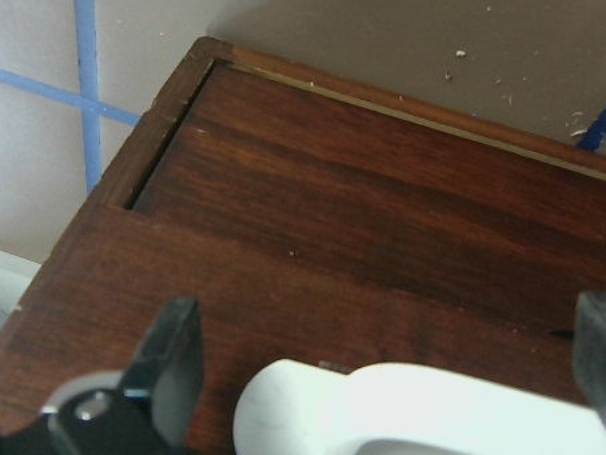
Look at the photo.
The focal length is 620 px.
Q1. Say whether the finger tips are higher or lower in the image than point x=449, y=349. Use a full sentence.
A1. The finger tips are higher in the image.

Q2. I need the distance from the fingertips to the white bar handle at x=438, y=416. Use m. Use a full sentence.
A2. Right now, the white bar handle at x=438, y=416 is 0.046m from the gripper tips.

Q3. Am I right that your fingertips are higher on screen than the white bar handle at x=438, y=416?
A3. Yes.

